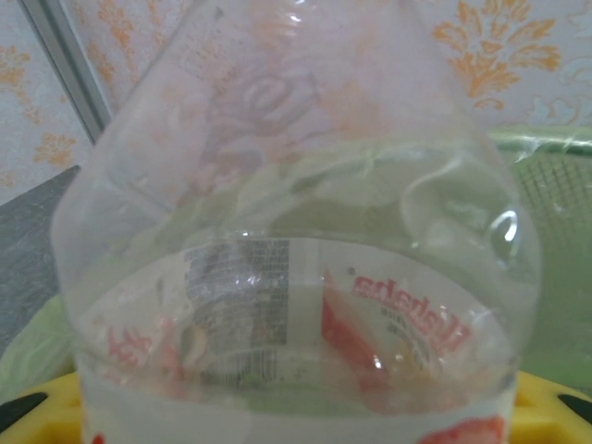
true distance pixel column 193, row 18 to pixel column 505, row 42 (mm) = 237
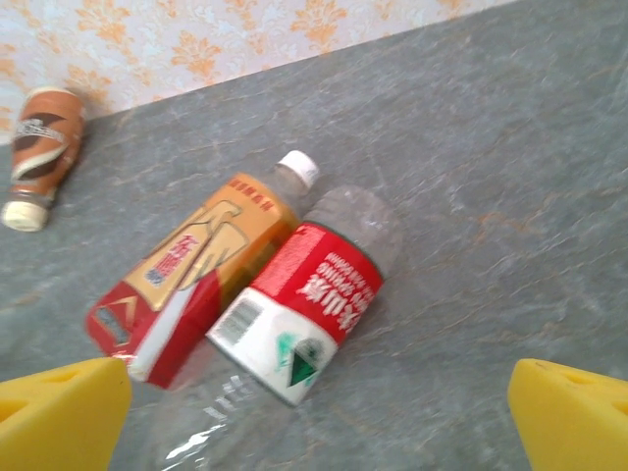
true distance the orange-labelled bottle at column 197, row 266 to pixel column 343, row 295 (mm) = 90
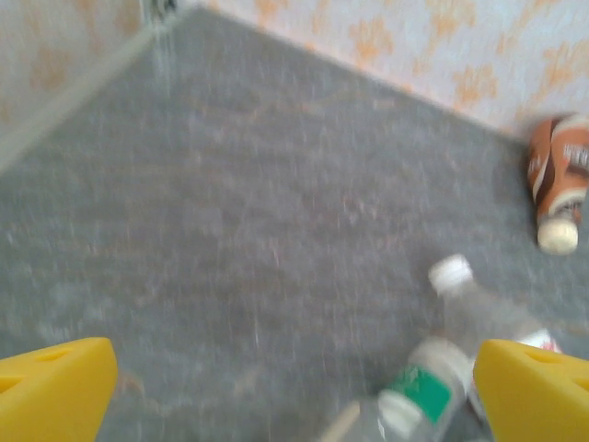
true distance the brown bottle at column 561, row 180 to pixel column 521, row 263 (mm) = 102
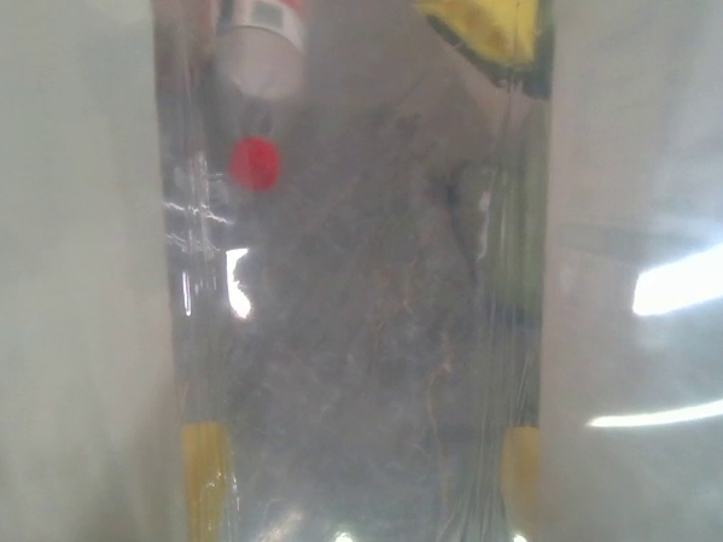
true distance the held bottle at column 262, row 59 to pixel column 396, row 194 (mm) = 169
